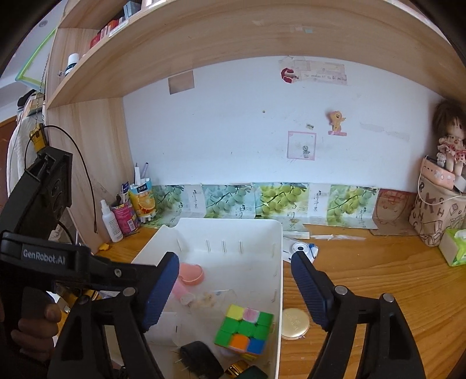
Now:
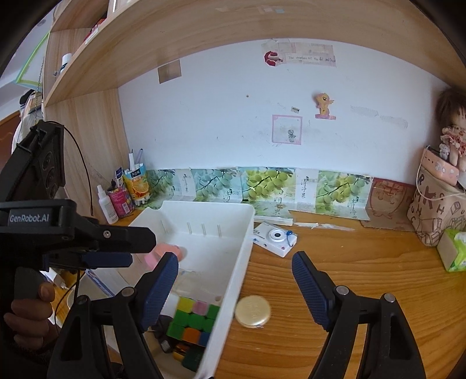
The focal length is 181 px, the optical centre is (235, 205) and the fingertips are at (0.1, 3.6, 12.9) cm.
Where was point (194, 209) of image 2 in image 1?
[214, 226]
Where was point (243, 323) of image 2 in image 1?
[285, 336]
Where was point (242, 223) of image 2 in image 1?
[267, 239]
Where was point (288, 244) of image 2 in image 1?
[312, 256]
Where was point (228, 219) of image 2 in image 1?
[252, 235]
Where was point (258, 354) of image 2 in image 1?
[303, 363]
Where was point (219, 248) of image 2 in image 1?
[241, 265]
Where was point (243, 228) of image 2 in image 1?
[268, 243]
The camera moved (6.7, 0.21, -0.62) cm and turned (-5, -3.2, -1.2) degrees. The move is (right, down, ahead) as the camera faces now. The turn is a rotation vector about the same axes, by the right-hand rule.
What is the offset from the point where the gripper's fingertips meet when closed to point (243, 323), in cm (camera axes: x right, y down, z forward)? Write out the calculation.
Match in image 1: (285, 336)
Lens distortion: too large to triangulate
Estimated depth ≈ 21.4 cm
Right of the camera ≈ 1.1 cm
Down from the camera ≈ 16.5 cm
From the fingertips = (right, down, depth) - fingertips = (1.1, 16.5, 21.4) - (0.1, 3.6, 12.9) = (1.0, 12.9, 8.5) cm
Between the fingers? no
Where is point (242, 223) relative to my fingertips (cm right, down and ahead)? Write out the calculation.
Match in image 1: (267, 239)
Lens distortion: small
Corrected for the turn = (267, 239) rotated by (5, 3.2, 1.2) degrees = (277, 224)
Parallax in x = 277 - 242 = 35 px
Pixels from centre = 277 - 235 = 42 px
Depth = (focal length × move right - pixels from centre × move ahead) / parallax = (181 × 6.7 - 42 × (-0.62)) / 35 = (1212.7 - (-26.04)) / 35 = 1238.74 / 35 = 35.4 cm
Right of the camera = (x - centre x) × depth / focal length = (242 - 235) × 35.4 / 181 = 1.4 cm
Down from the camera = (y - centre y) × depth / focal length = (223 - 205) × 35.4 / 181 = 3.5 cm
From the fingertips = (right, down, depth) - fingertips = (1.4, 3.5, 35.4) - (0.1, 3.6, 12.9) = (1.3, -0.1, 22.5) cm
Between the fingers? no
